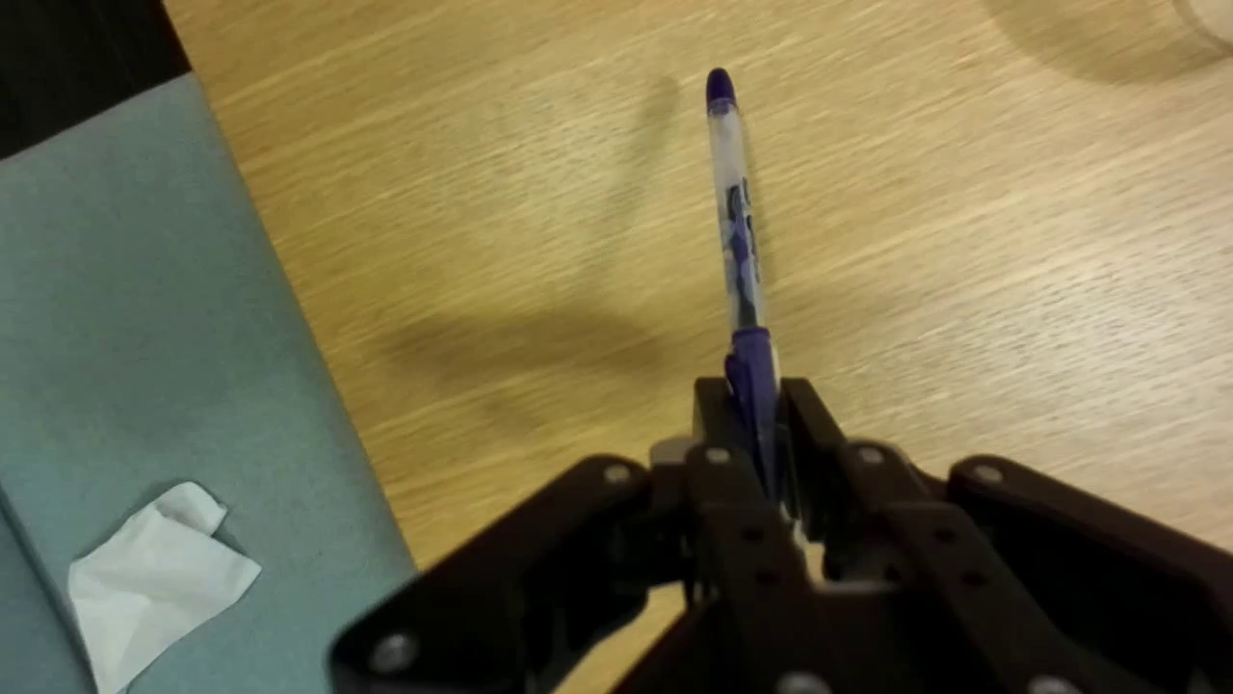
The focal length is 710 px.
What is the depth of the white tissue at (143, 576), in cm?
54.8
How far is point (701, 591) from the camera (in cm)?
10.5
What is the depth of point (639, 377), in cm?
24.0
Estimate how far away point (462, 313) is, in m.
0.242
